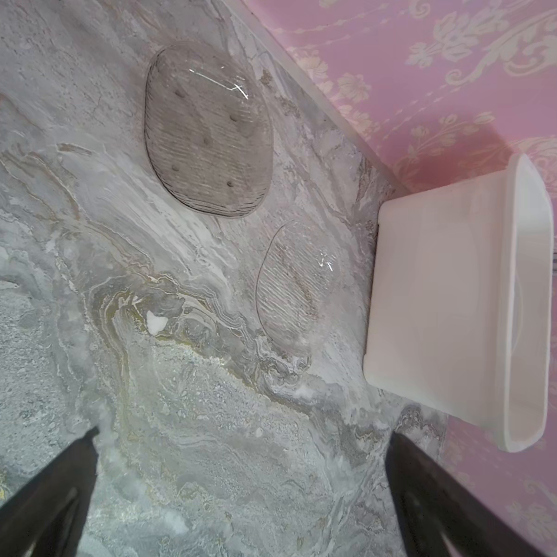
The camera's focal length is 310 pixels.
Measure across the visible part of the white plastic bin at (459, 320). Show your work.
Physical size ≈ 27.5 cm
Edges: (371, 296), (550, 304)
Apparent size = √((550 − 371)² + (304 − 296)²) = 179 px
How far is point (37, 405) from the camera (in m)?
0.227
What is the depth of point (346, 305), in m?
0.459
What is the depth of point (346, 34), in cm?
36.4
